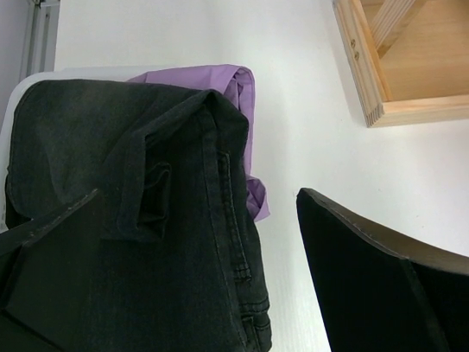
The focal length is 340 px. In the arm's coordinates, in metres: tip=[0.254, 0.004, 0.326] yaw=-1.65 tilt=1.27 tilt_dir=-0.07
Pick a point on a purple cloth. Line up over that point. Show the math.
Purple cloth: pixel (231, 80)
Going straight down, the gripper lands at: (205, 243)
Error right in the picture ≈ 0.025 m
Error up in the picture ≈ 0.146 m
Picture right, in the arm's axes = (cos(yaw), sin(yaw)) = (cos(-1.65), sin(-1.65)) = (-0.079, -0.997)
Picture up, in the arm's axes = (-sin(yaw), cos(yaw)) = (0.997, -0.079)
Move = error right × picture right + error up × picture up = 0.025 × (-0.079, -0.997) + 0.146 × (0.997, -0.079) = (0.144, -0.036) m
New position = tip + move = (0.254, 0.004) + (0.144, -0.036) = (0.398, -0.032) m
Length of the move = √(0.144² + (-0.036)²) = 0.148 m
Lined up before moving (within 0.02 m)? 0.148 ≥ 0.02, so no
